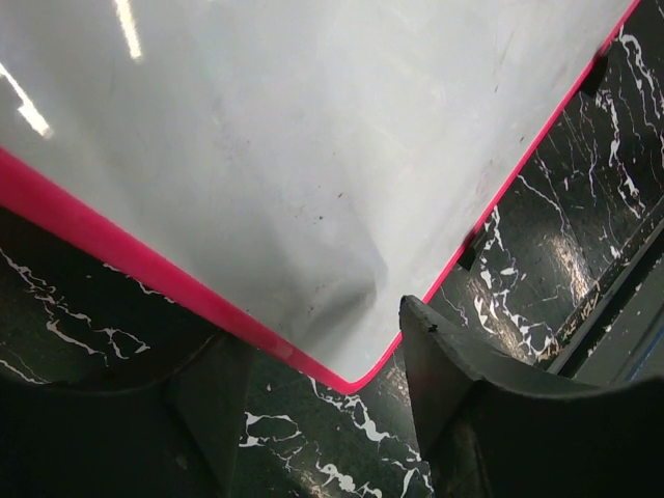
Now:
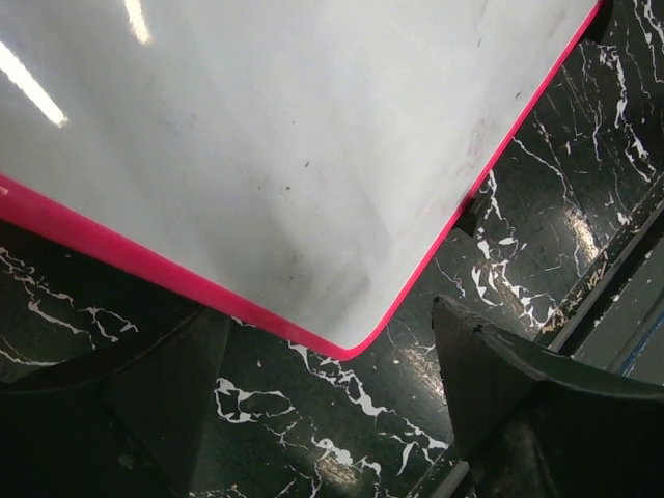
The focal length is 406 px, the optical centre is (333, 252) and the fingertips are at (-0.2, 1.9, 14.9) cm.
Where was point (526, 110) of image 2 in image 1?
[528, 153]
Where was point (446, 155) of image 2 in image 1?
[460, 191]
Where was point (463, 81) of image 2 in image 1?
[479, 124]
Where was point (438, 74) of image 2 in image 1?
[458, 117]
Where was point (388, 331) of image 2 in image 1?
[394, 358]
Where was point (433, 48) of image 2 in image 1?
[455, 94]
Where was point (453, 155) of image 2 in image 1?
[463, 193]
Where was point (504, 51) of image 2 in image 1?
[516, 96]
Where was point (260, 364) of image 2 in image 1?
[270, 388]
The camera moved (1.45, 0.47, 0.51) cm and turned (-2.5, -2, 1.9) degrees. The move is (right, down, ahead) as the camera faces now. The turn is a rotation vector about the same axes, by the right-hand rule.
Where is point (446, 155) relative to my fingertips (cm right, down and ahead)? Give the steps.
Same point in image 1: (460, 191)
Lens distortion: small
With the camera's turn undone = (460, 191) rotated by (2.5, 2, -1.9) degrees = (474, 167)
Shift in x = 474 - 446 = 28 px
Pixels from centre = 474 - 333 = 141 px
Depth = (focal length * move right - pixels from centre * move ahead) / shift = (406 * 1.45 - 141 * 0.51) / 28 = (588.7 - 71.91) / 28 = 516.79 / 28 = 18.5 cm
Right of the camera = (x - centre x) * depth / focal length = (446 - 333) * 18.5 / 406 = 5.1 cm
Down from the camera = (y - centre y) * depth / focal length = (155 - 252) * 18.5 / 406 = -4.4 cm
Offset = (right, down, depth) - fingertips = (5.1, -4.4, 18.5) - (-0.2, 1.9, 14.9) = (5.3, -6.3, 3.6) cm
Between the fingers? no
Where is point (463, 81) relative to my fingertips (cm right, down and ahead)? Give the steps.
Same point in image 1: (479, 124)
Lens distortion: small
With the camera's turn undone = (479, 124) rotated by (2.5, 2, -1.9) degrees = (493, 97)
Shift in x = 493 - 463 = 30 px
Pixels from centre = 493 - 333 = 160 px
Depth = (focal length * move right - pixels from centre * move ahead) / shift = (406 * 1.45 - 160 * 0.51) / 30 = (588.7 - 81.6) / 30 = 507.1 / 30 = 16.9 cm
Right of the camera = (x - centre x) * depth / focal length = (463 - 333) * 16.9 / 406 = 5.4 cm
Down from the camera = (y - centre y) * depth / focal length = (81 - 252) * 16.9 / 406 = -7.1 cm
Offset = (right, down, depth) - fingertips = (5.4, -7.1, 16.9) - (-0.2, 1.9, 14.9) = (5.6, -9.0, 2.0) cm
Between the fingers? no
